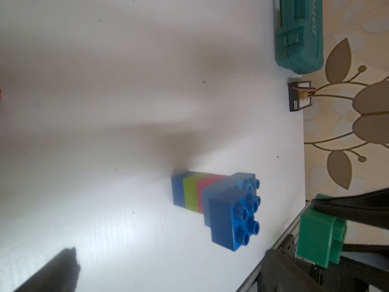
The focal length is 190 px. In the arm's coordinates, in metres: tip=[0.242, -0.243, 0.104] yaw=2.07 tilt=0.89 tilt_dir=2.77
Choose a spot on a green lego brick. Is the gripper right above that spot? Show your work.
Green lego brick: pixel (319, 237)
Spot straight below the gripper: (97, 219)
Gap right in the picture ≈ 0.113 m
Gap up in the picture ≈ -0.008 m
Picture right, in the arm's axes = (cos(yaw), sin(yaw)) = (cos(2.07), sin(2.07)) = (-0.479, 0.878)
Picture up, in the arm's axes = (-sin(yaw), cos(yaw)) = (-0.878, -0.479)
Move = gap right · picture right + gap up · picture up = 0.113 · (-0.479, 0.878) + (-0.008) · (-0.878, -0.479) = (-0.047, 0.103) m
New position = tip + move = (0.242, -0.243) + (-0.047, 0.103) = (0.195, -0.140) m
Distance to move = √((-0.047)² + 0.103²) = 0.113 m
Lined up (within 0.02 m)? 0.113 ≥ 0.02, so no
